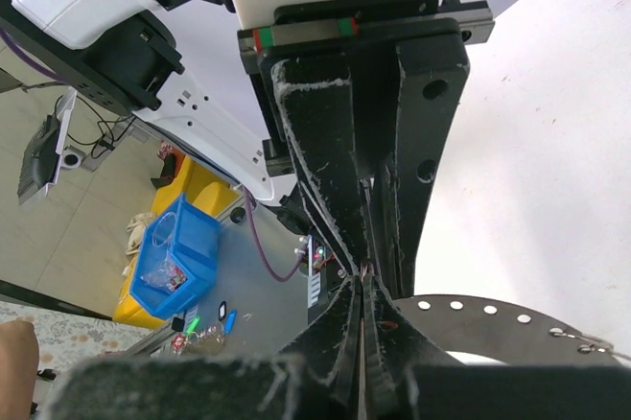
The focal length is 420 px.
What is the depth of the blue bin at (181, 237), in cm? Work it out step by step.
Physical size ~ 24.3 cm
Opposite edges: (138, 302), (215, 220)
Size in pixels = sqrt((215 - 138)**2 + (302 - 220)**2) = 112 px
Distance = focal length * physical size / size in pixels = 420 * 24.3 / 112 = 91.1 cm
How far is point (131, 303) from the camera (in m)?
2.526
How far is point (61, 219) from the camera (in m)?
2.566
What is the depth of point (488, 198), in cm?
50.8
